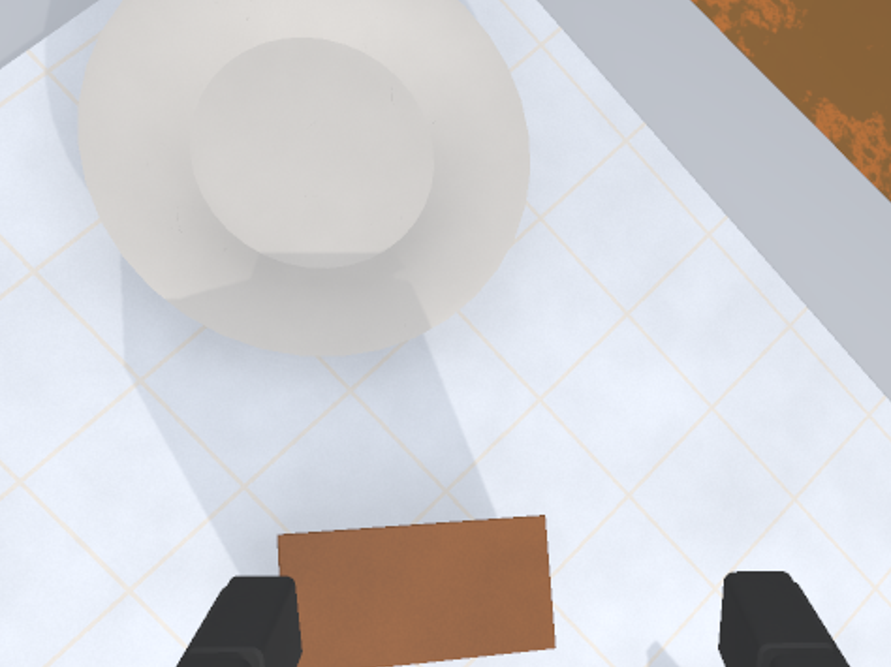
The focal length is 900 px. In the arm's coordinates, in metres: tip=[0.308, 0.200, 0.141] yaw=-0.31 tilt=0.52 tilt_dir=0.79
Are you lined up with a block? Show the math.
Block: pixel (420, 592)
Spot straight below the gripper: (411, 584)
Offset right in the picture ≈ 0.002 m
Offset up in the picture ≈ -0.003 m
Picture right, in the arm's axes = (cos(yaw), sin(yaw)) = (cos(-0.31), sin(-0.31)) = (0.952, -0.305)
Picture up, in the arm's axes = (-sin(yaw), cos(yaw)) = (0.305, 0.952)
Move = offset right × picture right + offset up × picture up = 0.002 × (0.952, -0.305) + (-0.003) × (0.305, 0.952) = (0.001, -0.003) m
New position = tip + move = (0.308, 0.200) + (0.001, -0.003) = (0.309, 0.197) m
Distance to move = √(0.001² + (-0.003)²) = 0.003 m
Lined up (within 0.02 m)? 0.003 < 0.02, so yes
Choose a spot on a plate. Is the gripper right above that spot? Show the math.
Plate: pixel (305, 160)
Spot straight below the gripper: (411, 584)
Offset right in the picture ≈ -0.028 m
Offset up in the picture ≈ 0.139 m
Picture right, in the arm's axes = (cos(yaw), sin(yaw)) = (cos(-0.31), sin(-0.31)) = (0.952, -0.305)
Picture up, in the arm's axes = (-sin(yaw), cos(yaw)) = (0.305, 0.952)
Move = offset right × picture right + offset up × picture up = -0.028 × (0.952, -0.305) + 0.139 × (0.305, 0.952) = (0.016, 0.141) m
New position = tip + move = (0.308, 0.200) + (0.016, 0.141) = (0.324, 0.341) m
Distance to move = √(0.016² + 0.141²) = 0.142 m
Lined up (within 0.02 m)? 0.142 ≥ 0.02, so no
